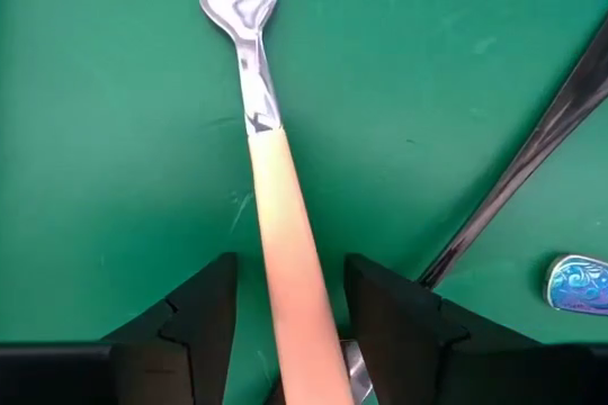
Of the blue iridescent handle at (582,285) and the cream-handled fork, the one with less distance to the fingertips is the cream-handled fork.
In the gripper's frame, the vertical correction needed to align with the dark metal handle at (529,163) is 3.1 cm up.
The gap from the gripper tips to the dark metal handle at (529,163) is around 7.6 cm.
